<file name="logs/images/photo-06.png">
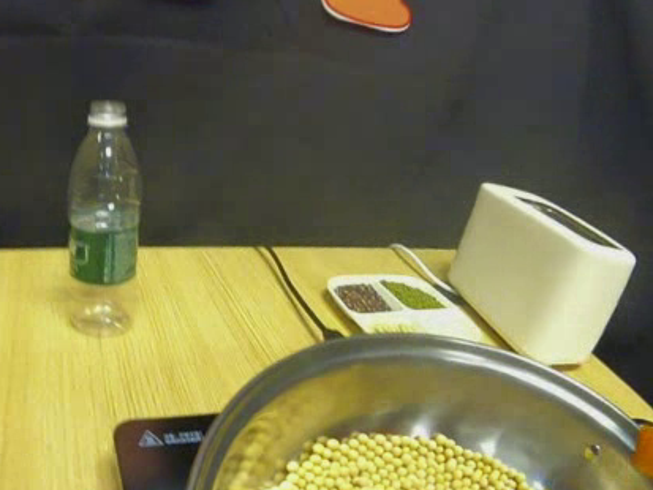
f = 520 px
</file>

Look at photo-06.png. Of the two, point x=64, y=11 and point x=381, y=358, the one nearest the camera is point x=381, y=358.
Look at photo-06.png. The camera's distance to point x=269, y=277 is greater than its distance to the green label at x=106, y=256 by 8.9 inches.
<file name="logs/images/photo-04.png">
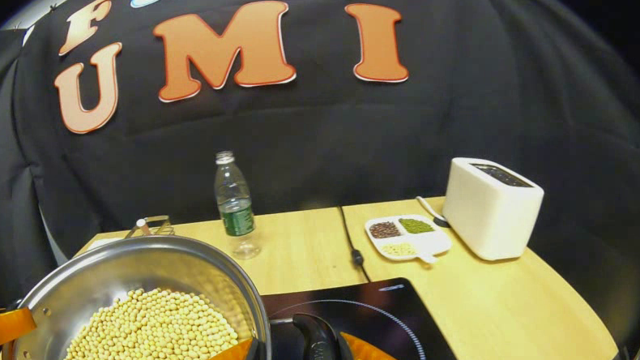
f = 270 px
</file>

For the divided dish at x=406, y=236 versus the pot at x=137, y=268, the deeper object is the divided dish.
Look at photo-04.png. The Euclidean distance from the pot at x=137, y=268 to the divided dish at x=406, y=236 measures 18.8 inches.
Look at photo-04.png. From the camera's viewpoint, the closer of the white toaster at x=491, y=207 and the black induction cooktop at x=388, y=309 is the black induction cooktop.
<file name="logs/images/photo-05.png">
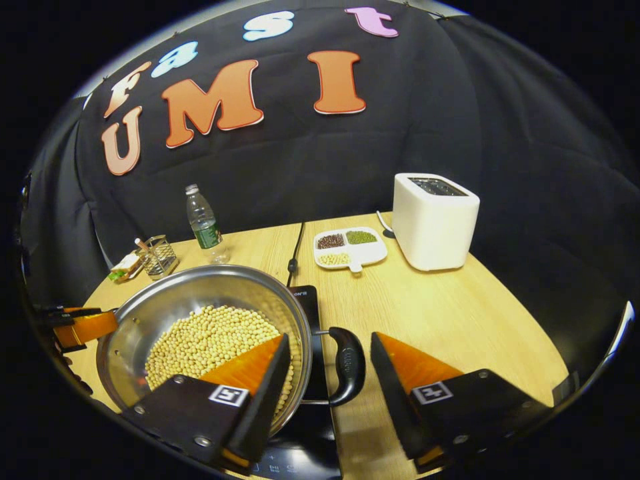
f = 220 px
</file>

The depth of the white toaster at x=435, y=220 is 12.5 inches.
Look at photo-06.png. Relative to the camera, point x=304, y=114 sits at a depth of 28.8 inches.
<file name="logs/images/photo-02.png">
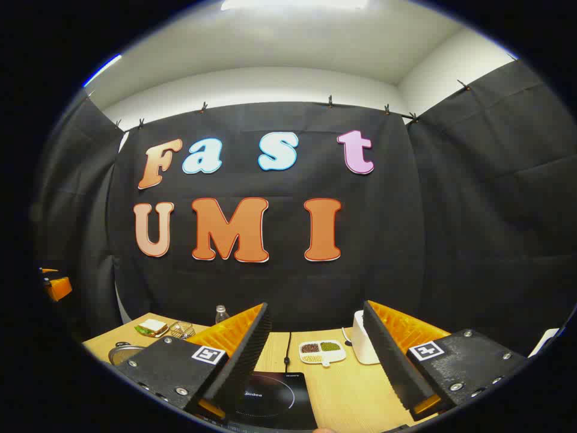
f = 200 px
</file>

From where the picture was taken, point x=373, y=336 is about 3.9 inches away.
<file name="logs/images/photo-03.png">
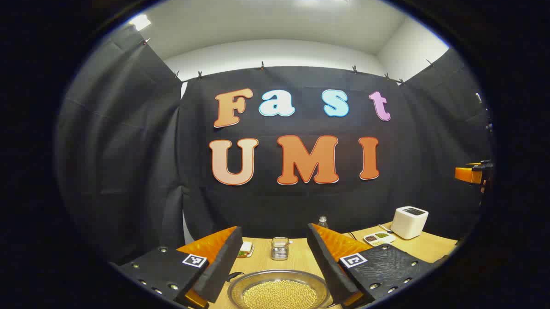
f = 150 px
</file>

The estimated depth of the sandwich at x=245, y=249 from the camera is 21.1 inches.
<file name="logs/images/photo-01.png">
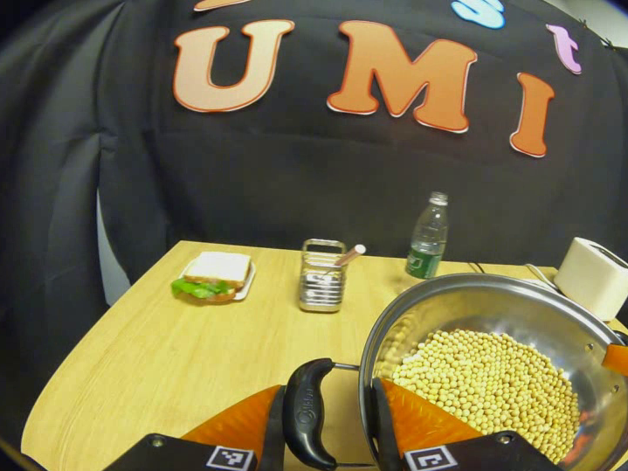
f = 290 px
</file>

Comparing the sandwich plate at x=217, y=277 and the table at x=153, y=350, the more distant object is the sandwich plate.
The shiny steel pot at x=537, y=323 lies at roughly 8.2 inches from the camera.
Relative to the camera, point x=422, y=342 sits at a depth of 8.8 inches.
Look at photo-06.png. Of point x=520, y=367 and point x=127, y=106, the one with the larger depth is point x=127, y=106.
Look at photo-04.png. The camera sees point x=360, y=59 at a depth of 25.9 inches.
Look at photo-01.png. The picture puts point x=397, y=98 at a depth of 23.4 inches.
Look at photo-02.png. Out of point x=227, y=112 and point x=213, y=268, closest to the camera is point x=213, y=268.
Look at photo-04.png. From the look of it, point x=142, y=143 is 24.8 inches from the camera.
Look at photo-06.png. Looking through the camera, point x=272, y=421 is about 8.8 inches away.
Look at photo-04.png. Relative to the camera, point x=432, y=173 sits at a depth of 31.8 inches.
